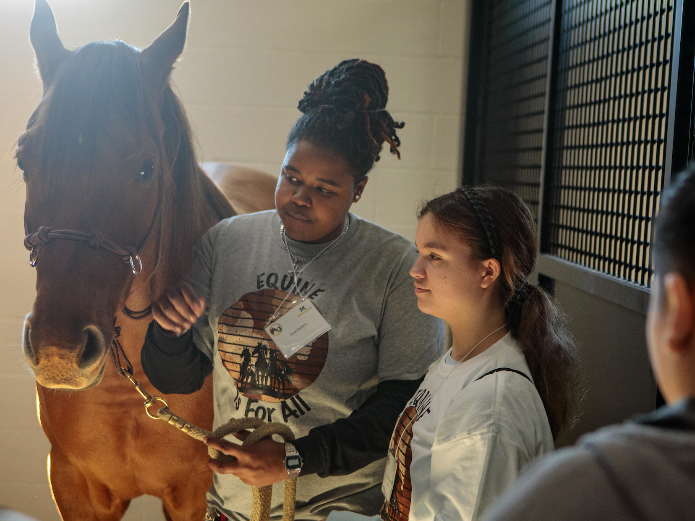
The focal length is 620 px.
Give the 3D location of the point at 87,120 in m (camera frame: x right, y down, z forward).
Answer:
(-0.46, -0.25, 1.09)

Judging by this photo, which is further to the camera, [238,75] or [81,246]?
[238,75]

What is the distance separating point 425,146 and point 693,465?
2424 millimetres

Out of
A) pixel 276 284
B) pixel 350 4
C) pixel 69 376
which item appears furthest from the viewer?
pixel 350 4

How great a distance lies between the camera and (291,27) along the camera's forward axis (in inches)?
103

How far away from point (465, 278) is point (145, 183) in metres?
0.62

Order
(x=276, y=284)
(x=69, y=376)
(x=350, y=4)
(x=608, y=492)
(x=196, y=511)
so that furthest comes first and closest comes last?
1. (x=350, y=4)
2. (x=196, y=511)
3. (x=276, y=284)
4. (x=69, y=376)
5. (x=608, y=492)

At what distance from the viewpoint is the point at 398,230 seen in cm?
275

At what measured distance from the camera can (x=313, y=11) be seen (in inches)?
103

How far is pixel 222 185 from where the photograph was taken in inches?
88.8

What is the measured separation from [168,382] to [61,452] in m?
0.50

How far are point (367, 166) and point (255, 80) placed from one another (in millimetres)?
1574

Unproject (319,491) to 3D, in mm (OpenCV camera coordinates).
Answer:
(-54, 441, 1178)

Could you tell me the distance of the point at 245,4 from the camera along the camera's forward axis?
259 centimetres

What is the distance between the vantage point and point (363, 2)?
2.63 m

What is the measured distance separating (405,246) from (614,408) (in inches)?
24.1

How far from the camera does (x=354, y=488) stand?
118 centimetres

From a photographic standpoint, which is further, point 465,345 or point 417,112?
point 417,112

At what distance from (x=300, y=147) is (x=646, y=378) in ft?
2.64

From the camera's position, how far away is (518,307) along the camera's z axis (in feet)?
3.42

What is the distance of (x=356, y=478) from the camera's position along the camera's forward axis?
118cm

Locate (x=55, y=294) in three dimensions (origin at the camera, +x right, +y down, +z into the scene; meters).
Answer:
(-0.48, 0.06, 1.01)

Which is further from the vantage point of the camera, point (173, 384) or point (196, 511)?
point (196, 511)
